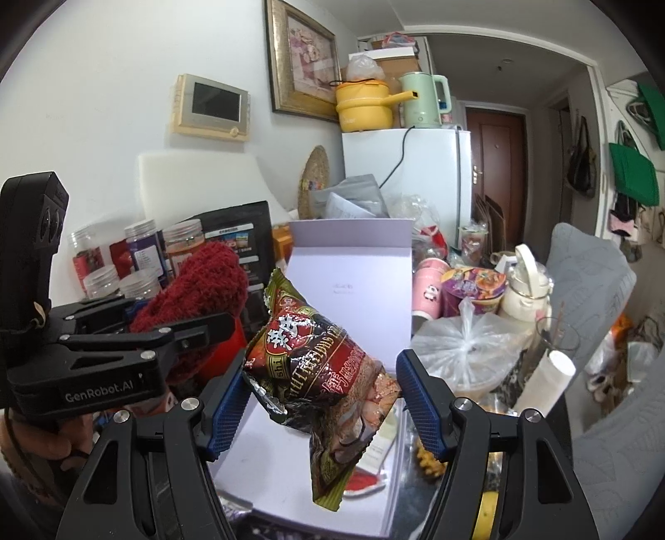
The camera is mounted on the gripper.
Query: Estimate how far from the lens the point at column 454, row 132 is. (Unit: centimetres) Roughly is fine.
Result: 72
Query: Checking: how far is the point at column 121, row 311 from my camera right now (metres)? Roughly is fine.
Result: 0.14
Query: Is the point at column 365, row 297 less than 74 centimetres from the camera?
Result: yes
